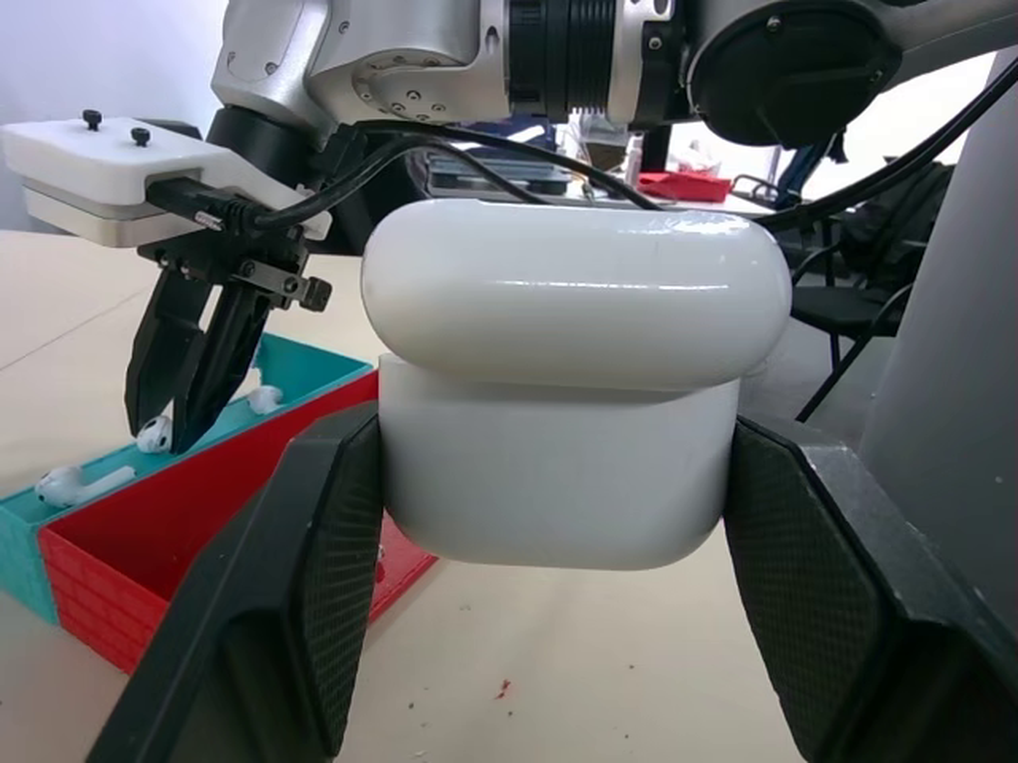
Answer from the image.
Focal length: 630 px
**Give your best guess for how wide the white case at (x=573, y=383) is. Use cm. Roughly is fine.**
5 cm

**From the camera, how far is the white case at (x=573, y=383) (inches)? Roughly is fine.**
3 in

